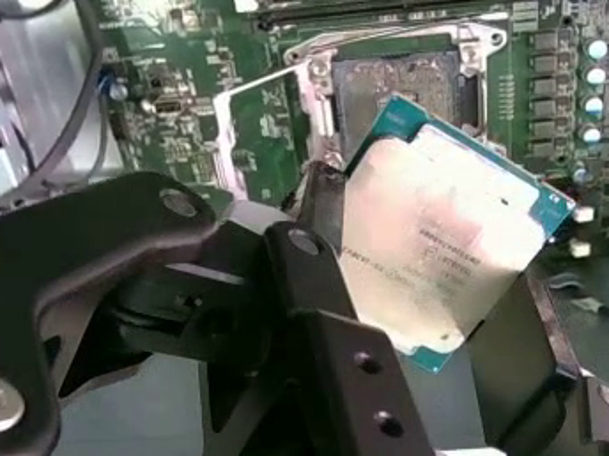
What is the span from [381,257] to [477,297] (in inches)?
0.95

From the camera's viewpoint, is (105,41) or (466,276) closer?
(466,276)

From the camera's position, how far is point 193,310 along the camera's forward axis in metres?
0.11

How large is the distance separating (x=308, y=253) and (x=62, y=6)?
29.1 cm

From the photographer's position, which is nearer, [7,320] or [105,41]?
[7,320]

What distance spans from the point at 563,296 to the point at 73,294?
306mm

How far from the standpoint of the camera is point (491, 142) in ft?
1.14

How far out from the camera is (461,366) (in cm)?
30.9

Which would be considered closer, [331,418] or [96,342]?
[331,418]

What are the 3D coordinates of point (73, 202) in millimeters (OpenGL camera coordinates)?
(-32, 3, -101)

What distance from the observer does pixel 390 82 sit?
338 millimetres

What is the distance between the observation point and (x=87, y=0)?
33.3cm

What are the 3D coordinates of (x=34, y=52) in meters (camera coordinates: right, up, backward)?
(-0.132, 0.086, -0.369)

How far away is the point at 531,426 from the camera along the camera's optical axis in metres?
0.12

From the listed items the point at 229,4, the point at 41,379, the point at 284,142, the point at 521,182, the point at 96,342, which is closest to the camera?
the point at 41,379

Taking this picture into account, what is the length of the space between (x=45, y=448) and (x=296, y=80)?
0.963 feet

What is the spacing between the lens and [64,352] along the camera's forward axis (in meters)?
0.09

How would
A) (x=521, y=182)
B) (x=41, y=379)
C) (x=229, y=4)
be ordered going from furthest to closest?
(x=229, y=4), (x=521, y=182), (x=41, y=379)

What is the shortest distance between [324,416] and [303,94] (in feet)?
0.89

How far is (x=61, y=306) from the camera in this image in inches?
3.44

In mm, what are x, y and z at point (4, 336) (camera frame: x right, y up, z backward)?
(-31, -12, -75)

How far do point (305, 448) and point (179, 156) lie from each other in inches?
11.94

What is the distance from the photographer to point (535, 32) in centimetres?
32.1
